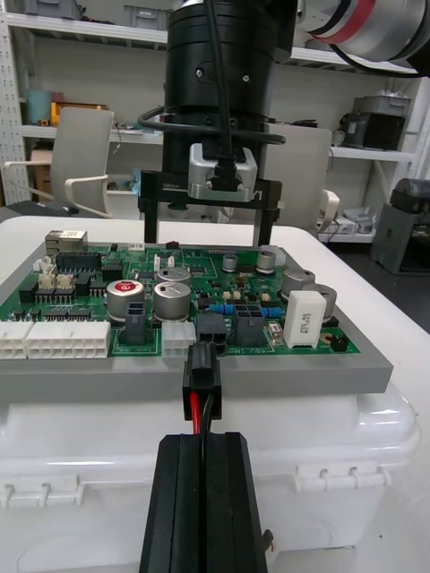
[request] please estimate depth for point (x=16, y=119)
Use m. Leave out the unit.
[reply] 2.154
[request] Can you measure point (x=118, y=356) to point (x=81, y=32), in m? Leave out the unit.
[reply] 2.545
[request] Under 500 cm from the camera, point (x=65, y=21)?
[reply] yep
